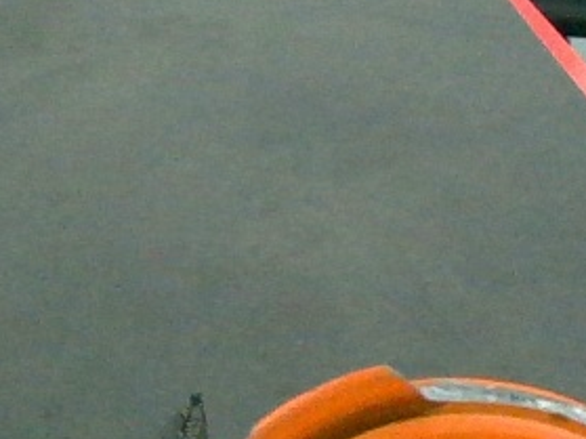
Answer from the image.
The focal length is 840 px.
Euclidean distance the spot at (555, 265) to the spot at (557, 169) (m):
0.155
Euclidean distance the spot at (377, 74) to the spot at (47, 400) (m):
0.550
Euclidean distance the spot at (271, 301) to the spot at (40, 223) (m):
0.183
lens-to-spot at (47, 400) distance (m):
0.422
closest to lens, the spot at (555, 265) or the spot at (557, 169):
spot at (555, 265)
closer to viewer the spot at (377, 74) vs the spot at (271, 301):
spot at (271, 301)
